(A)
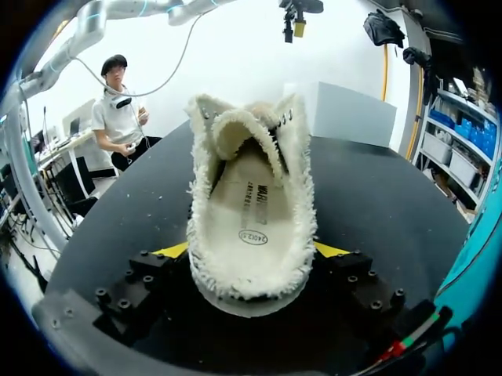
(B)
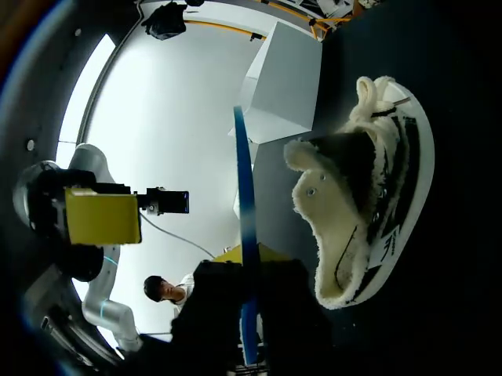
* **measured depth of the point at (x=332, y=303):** 12 centimetres
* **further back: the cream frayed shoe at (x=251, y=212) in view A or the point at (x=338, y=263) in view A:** The cream frayed shoe at (x=251, y=212) in view A
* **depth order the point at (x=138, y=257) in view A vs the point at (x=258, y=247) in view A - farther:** The point at (x=258, y=247) in view A
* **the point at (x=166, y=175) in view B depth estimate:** 126 centimetres
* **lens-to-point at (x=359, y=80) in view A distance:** 112 centimetres
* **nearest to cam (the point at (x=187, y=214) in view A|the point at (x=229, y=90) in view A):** The point at (x=187, y=214) in view A
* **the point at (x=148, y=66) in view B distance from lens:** 108 centimetres
